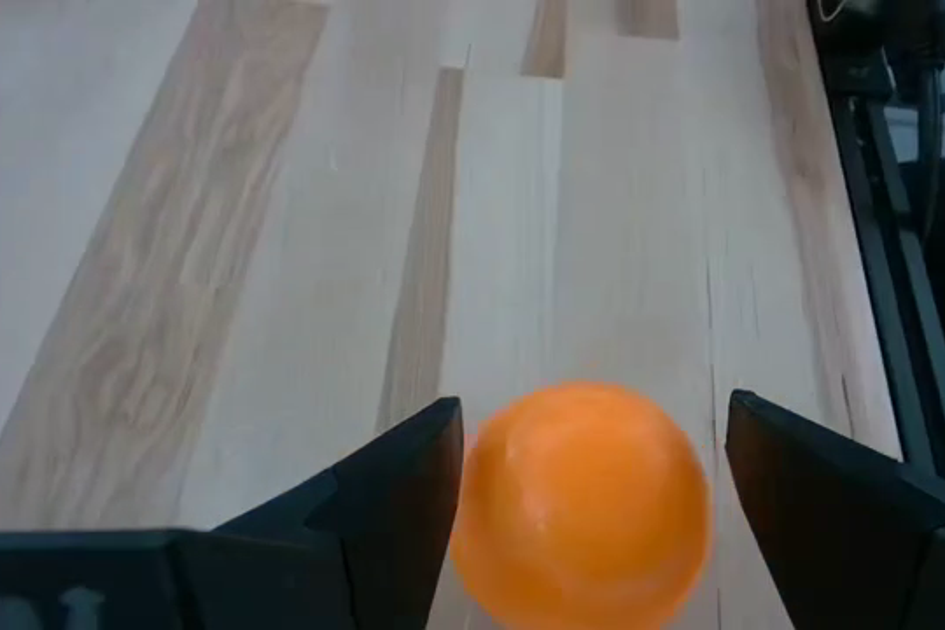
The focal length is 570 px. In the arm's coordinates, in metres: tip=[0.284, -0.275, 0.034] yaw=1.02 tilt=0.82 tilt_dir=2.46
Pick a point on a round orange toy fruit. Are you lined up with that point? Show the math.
Round orange toy fruit: pixel (581, 532)
Going straight down, the gripper lands at: (592, 420)
Gap right in the image ~ -0.003 m
Gap up in the image ~ -0.020 m
Image right, in the arm's axes = (cos(yaw), sin(yaw)) = (cos(1.02), sin(1.02)) = (0.523, 0.852)
Image up, in the arm's axes = (-sin(yaw), cos(yaw)) = (-0.852, 0.523)
Move = gap right * image right + gap up * image up = -0.003 * (0.523, 0.852) + (-0.020) * (-0.852, 0.523) = (0.015, -0.013) m
New position = tip + move = (0.284, -0.275) + (0.015, -0.013) = (0.299, -0.288) m
Length of the move = sqrt(0.015**2 + (-0.013)**2) = 0.01985 m
Lined up (within 0.02 m)? 0.01985 < 0.02, so yes
